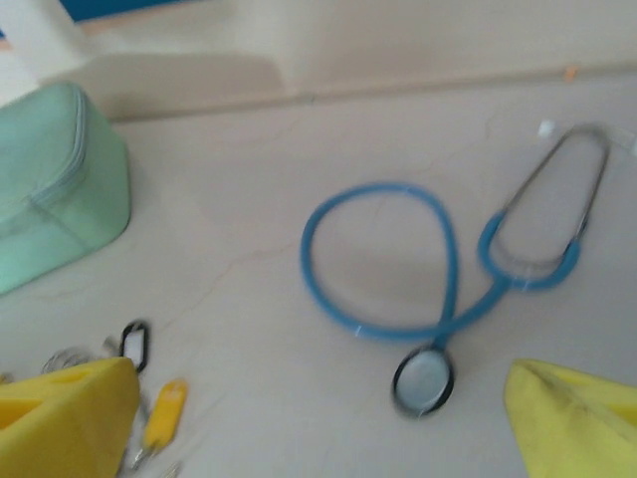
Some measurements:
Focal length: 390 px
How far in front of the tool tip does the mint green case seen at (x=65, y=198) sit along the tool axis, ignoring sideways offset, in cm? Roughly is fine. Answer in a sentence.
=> The forward offset of the mint green case seen at (x=65, y=198) from the gripper's fingertips along the gripper's pointing direction is 27 centimetres.
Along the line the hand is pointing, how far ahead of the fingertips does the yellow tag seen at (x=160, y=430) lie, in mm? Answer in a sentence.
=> Depth-wise, along the approach, the yellow tag seen at (x=160, y=430) lies in front of the fingers by 115 millimetres.
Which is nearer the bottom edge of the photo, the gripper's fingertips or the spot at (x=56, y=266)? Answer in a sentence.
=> The gripper's fingertips are nearer the bottom of the photo than the spot at (x=56, y=266).
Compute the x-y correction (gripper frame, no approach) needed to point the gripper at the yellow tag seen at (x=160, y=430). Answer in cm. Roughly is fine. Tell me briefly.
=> Shift 11 centimetres to the left and 17 centimetres down.
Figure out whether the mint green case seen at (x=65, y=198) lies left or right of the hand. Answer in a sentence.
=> In the photo, the mint green case seen at (x=65, y=198) is found to the left of the gripper.
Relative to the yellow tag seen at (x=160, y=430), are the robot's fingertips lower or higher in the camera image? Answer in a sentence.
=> The robot's fingertips are higher in the camera image.
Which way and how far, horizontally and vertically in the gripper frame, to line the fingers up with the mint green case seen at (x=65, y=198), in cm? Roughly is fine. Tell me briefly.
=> Go 24 centimetres to the left and 6 centimetres down.
